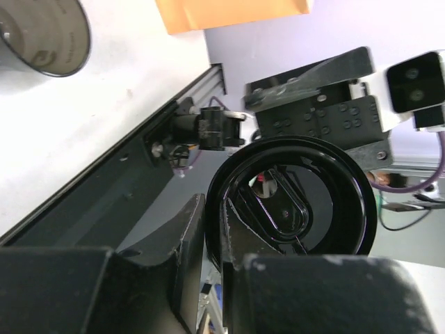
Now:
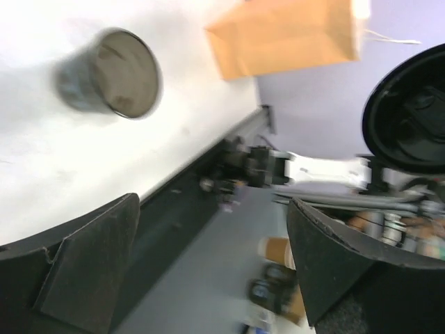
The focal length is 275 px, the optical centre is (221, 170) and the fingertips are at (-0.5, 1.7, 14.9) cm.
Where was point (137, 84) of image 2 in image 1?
[62, 34]
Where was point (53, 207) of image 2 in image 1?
out of view
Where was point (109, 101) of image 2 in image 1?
[24, 55]
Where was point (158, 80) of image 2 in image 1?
[90, 29]
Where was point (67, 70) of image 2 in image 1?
out of view
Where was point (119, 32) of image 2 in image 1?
out of view
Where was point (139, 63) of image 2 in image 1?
[60, 6]
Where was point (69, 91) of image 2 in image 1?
out of view
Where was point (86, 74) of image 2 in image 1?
out of view
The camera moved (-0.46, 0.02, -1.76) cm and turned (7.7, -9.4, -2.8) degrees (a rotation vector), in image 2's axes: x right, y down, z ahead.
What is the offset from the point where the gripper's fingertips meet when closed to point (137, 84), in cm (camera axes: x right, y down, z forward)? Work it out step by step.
Match in image 1: (62, 34)
Lens distortion: small
Without the rotation = (62, 34) rotated by (-7.7, 9.4, 2.8) degrees = (129, 80)
Parallax in x = 129 - 137 = -8 px, too small to triangulate
Depth by eye ≈ 29.9 cm
Right of the camera = (x - centre x) * depth / focal length = (137 - 221) * 29.9 / 275 = -9.1 cm
Down from the camera = (y - centre y) * depth / focal length = (84 - 170) * 29.9 / 275 = -9.4 cm
From the fingertips = (right, down, depth) - fingertips = (-9.1, -9.4, 29.9) - (-0.5, 1.7, 14.9) = (-8.6, -11.1, 15.0) cm
Between the fingers? no
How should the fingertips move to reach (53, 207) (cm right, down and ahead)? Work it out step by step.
Match in image 1: out of view, so can't triangulate
Depth by eye ≈ 31.4 cm
Right of the camera ≈ -19.4 cm
Down from the camera ≈ 4.3 cm
From the fingertips = (right, down, depth) - fingertips = (-19.4, 4.3, 31.4) - (-0.5, 1.7, 14.9) = (-18.9, 2.6, 16.5) cm
Between the fingers? no
